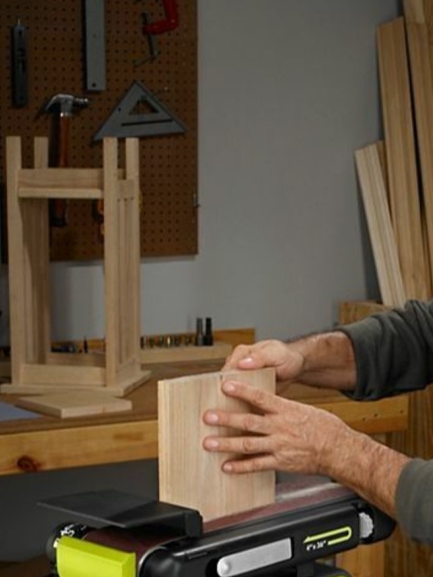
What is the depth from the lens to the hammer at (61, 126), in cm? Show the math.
Edges: (76, 95), (50, 225)
True span parallel to the image plane: about 34.4 cm
Span in the image = sqrt((76 - 50)^2 + (225 - 95)^2) = 133 px
Focal length: about 1400 px
Distance = focal length * true span / span in the image = 1400 * 34.4 / 133 = 362.1 cm
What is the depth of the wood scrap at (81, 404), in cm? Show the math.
Edges: (18, 404), (132, 404)
True span parallel to the image plane: about 25.5 cm
Span in the image = 132 - 18 = 114 px
Distance = focal length * true span / span in the image = 1400 * 25.5 / 114 = 313.2 cm
